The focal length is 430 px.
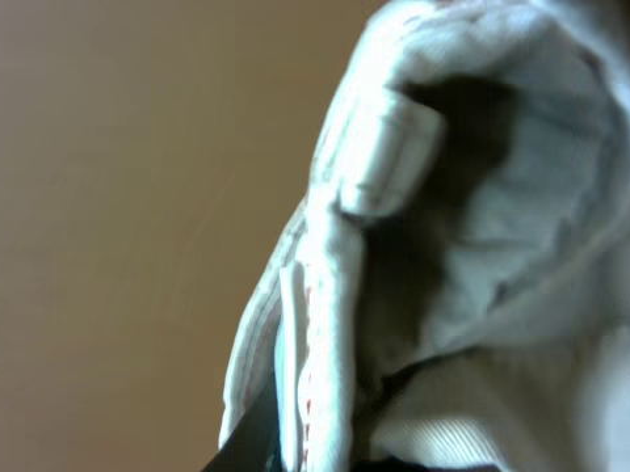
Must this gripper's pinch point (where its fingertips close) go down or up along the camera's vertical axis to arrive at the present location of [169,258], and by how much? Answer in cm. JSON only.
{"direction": "up", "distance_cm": 2.1}

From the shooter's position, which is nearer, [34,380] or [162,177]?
[162,177]

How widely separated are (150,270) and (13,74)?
0.12 meters

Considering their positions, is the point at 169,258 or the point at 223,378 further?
the point at 223,378

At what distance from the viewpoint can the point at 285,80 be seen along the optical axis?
221 mm

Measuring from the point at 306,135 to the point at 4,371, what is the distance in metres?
0.24

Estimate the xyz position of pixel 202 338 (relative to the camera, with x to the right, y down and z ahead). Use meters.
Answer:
(-0.073, 0.067, 0.278)

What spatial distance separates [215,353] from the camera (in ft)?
0.94

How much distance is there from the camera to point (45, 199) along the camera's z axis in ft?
0.76

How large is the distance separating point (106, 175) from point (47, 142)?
3.3cm

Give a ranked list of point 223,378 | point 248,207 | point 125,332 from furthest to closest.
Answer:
point 223,378
point 125,332
point 248,207

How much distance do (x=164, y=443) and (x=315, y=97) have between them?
0.889 ft

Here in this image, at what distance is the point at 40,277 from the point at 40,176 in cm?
5.8

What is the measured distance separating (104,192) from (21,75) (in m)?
0.07

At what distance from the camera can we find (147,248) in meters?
0.24

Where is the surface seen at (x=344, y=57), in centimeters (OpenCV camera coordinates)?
(1.5, -9.3, 22.1)

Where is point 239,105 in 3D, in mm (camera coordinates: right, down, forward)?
(-39, -68, 223)

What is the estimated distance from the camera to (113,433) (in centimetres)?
30.2

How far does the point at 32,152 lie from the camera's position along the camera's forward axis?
0.732 feet

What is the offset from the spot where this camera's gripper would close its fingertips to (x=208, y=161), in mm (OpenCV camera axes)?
(-58, -75, 136)

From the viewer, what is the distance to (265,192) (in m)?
0.24

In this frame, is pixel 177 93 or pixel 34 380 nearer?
pixel 177 93

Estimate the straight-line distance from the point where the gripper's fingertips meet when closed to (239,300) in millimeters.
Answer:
182

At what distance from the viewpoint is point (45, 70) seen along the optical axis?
213mm

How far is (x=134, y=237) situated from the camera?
9.47 inches

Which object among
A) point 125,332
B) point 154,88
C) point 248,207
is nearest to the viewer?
point 154,88
